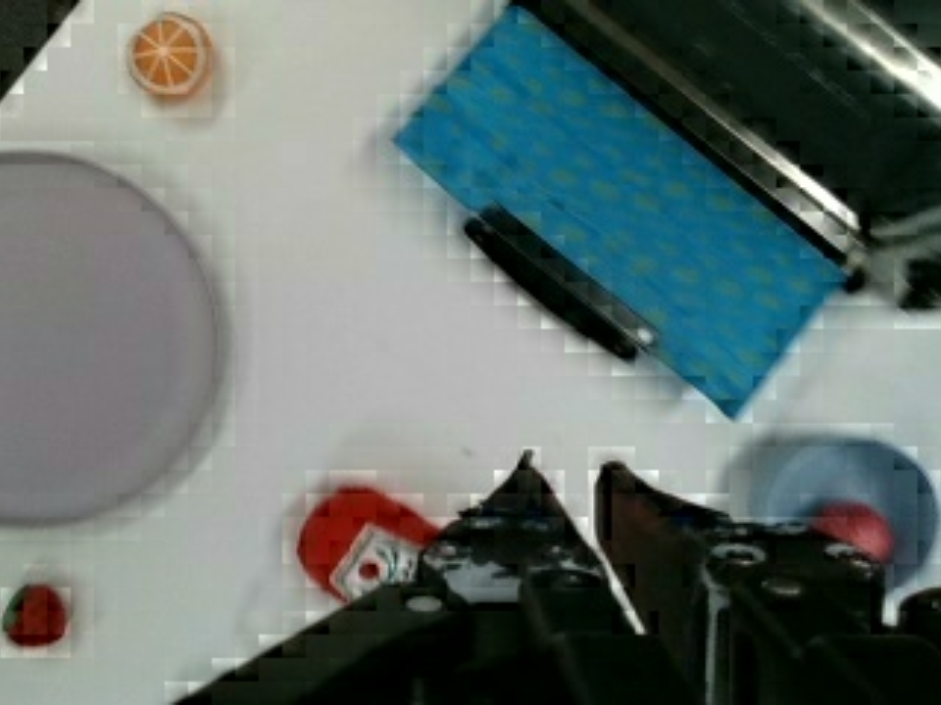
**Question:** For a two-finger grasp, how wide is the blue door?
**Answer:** About 10.1 cm.

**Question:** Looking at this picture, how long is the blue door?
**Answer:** About 26.2 cm.

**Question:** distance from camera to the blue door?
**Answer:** About 55.5 cm.

